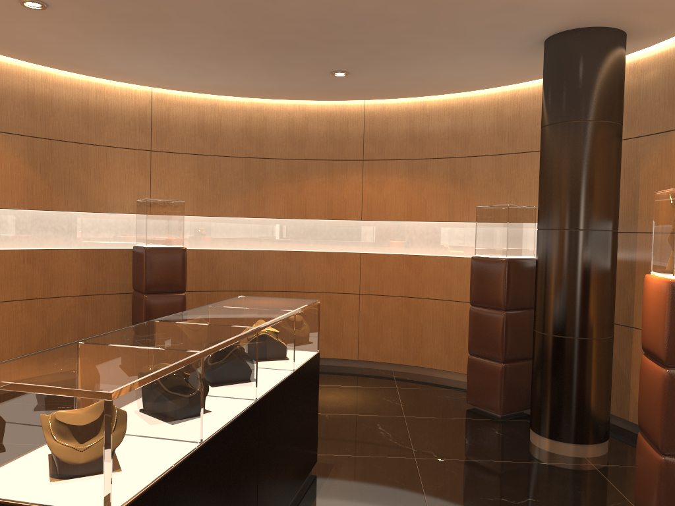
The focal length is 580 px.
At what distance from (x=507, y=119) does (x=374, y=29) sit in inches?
93.0

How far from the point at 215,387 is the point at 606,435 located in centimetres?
353

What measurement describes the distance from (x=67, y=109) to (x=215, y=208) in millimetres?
1945

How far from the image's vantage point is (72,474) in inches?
69.5

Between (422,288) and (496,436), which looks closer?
(496,436)

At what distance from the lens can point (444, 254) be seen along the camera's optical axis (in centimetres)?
686

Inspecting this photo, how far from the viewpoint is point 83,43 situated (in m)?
5.14

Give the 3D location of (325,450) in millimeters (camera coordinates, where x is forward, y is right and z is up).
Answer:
(4557, -95, -1544)

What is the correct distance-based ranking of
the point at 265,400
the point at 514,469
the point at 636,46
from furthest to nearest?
the point at 636,46, the point at 514,469, the point at 265,400

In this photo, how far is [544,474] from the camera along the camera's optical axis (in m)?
4.21

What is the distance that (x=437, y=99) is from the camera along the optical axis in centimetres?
687

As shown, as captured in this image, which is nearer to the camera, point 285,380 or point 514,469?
point 285,380

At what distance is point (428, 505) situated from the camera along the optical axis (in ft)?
12.1

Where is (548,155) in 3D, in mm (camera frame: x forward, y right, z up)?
(4661, 1684, 775)

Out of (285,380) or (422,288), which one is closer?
(285,380)

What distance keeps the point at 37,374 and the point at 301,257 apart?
5497 millimetres

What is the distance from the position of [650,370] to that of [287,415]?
7.01 feet

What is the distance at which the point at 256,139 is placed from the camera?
7.27 m

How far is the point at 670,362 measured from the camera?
319 cm

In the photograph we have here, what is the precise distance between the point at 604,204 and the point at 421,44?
1986mm

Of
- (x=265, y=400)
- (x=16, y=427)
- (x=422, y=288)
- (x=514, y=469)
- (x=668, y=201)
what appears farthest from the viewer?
(x=422, y=288)

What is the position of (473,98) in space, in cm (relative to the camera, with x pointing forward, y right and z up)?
(662, 154, 175)

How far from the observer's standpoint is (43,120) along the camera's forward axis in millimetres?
6042
